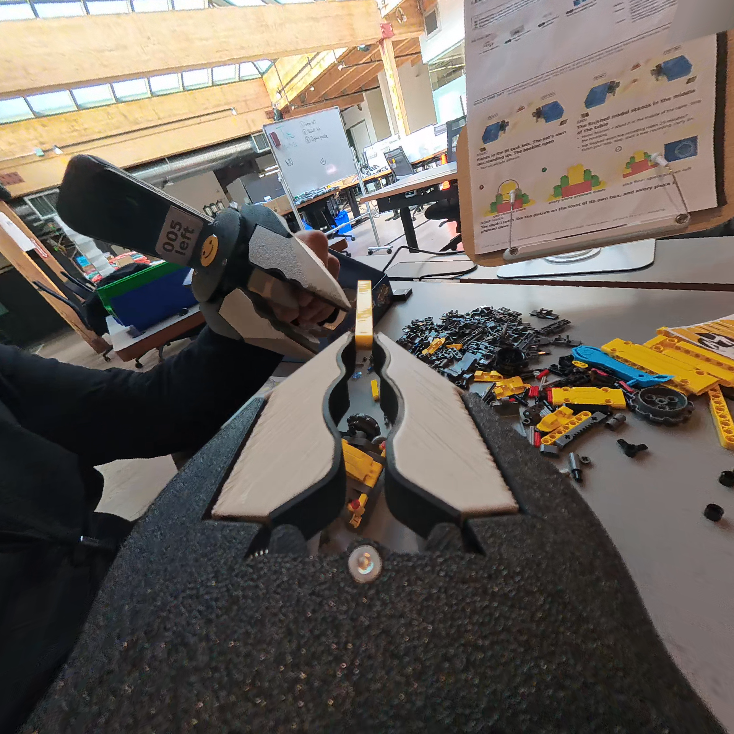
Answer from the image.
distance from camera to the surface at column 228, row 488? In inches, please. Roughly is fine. Roughly 3 in.
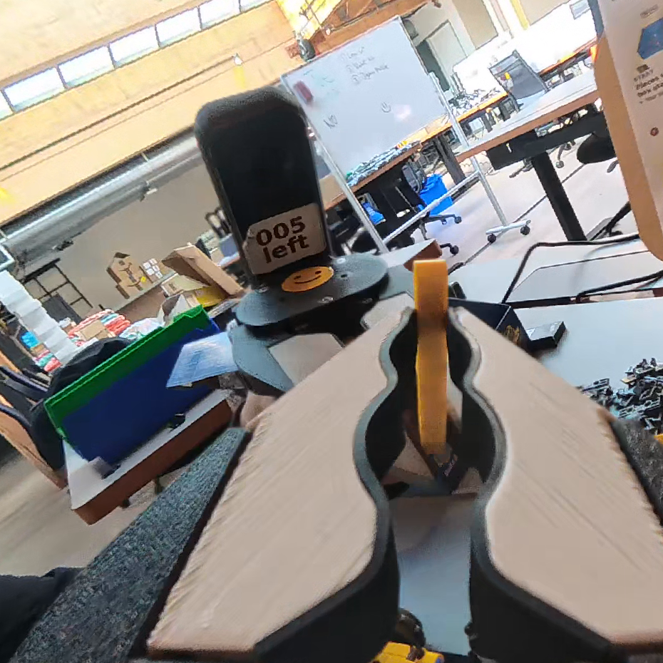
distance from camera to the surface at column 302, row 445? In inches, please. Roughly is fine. Roughly 4 in.
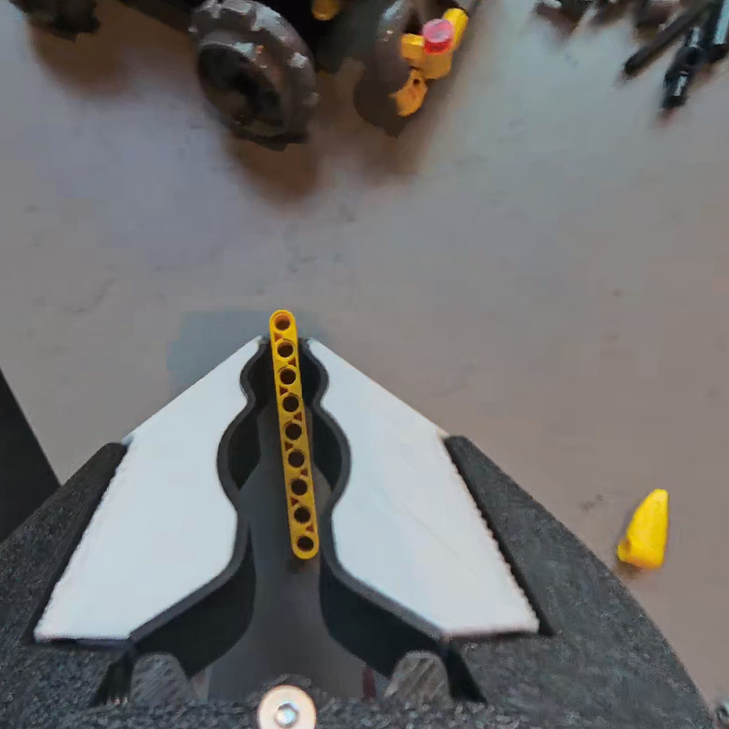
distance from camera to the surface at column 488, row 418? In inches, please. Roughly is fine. Roughly 6 in.
